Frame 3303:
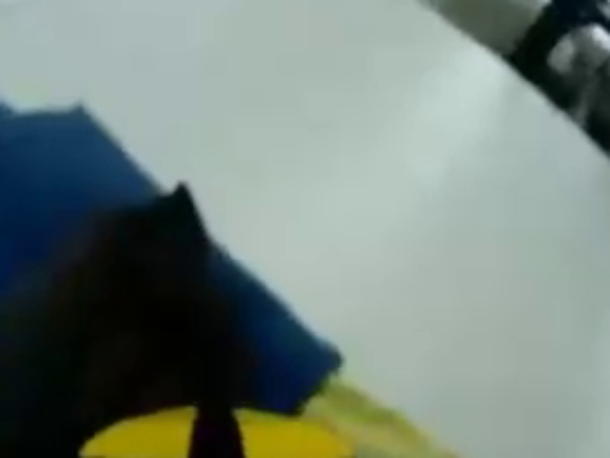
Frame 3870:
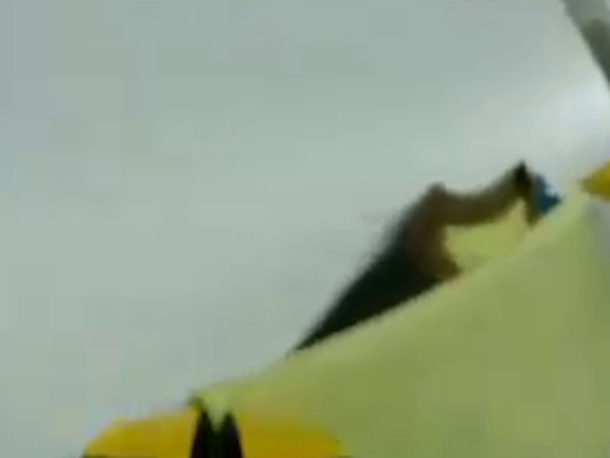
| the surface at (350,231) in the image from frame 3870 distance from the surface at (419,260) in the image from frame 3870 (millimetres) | 34 |
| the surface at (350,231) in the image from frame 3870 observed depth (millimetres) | 186 |
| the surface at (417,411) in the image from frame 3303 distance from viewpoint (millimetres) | 164 |
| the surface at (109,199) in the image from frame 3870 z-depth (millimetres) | 132 |
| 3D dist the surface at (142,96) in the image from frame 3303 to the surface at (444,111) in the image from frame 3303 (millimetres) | 220 |
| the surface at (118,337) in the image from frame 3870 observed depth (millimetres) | 122 |
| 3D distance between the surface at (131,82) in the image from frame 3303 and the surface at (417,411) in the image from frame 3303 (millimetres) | 196 |
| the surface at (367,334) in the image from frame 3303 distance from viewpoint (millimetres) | 177 |
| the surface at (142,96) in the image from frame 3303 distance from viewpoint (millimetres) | 214 |
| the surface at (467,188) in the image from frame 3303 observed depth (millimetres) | 277 |
